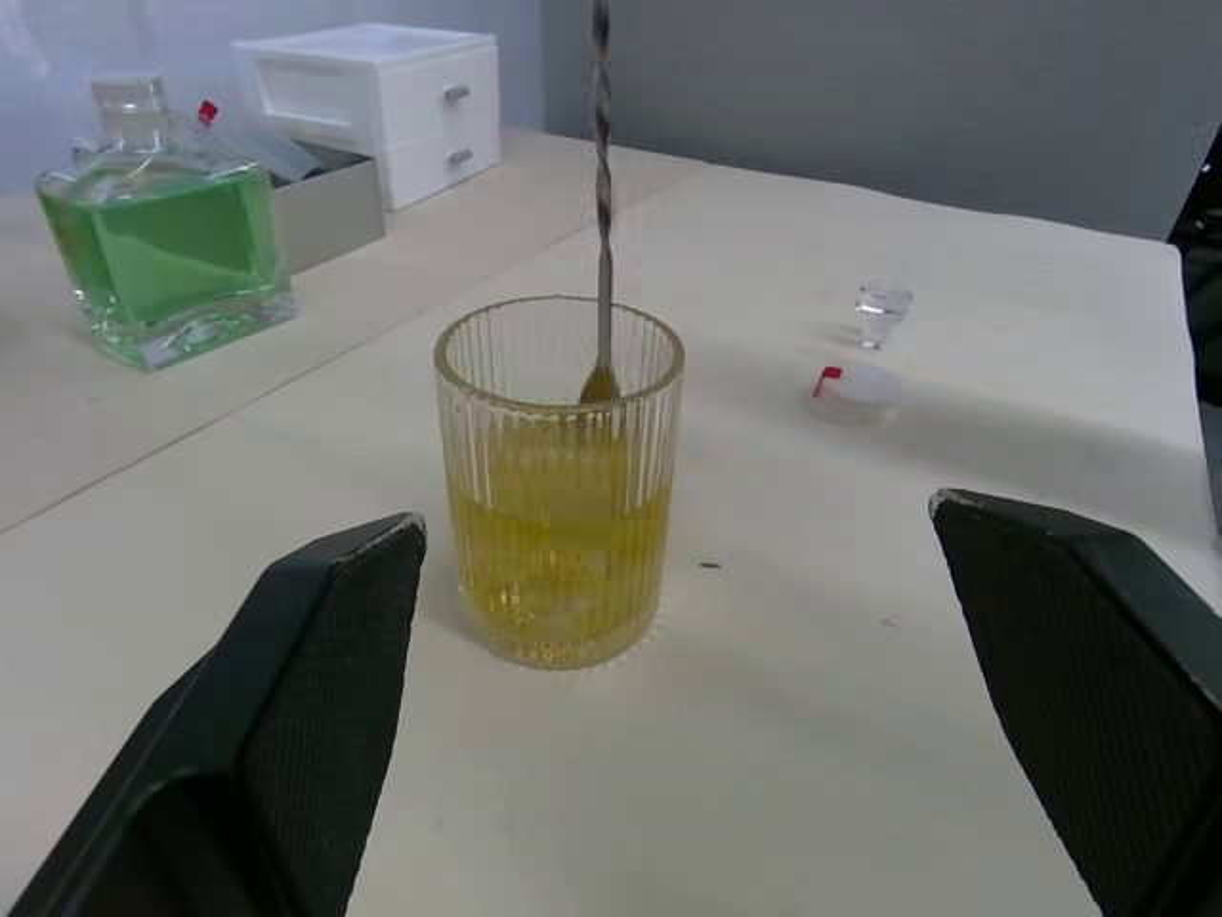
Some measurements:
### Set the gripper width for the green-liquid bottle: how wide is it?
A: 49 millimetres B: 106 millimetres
B

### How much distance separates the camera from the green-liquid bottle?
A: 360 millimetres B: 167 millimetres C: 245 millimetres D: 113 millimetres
A

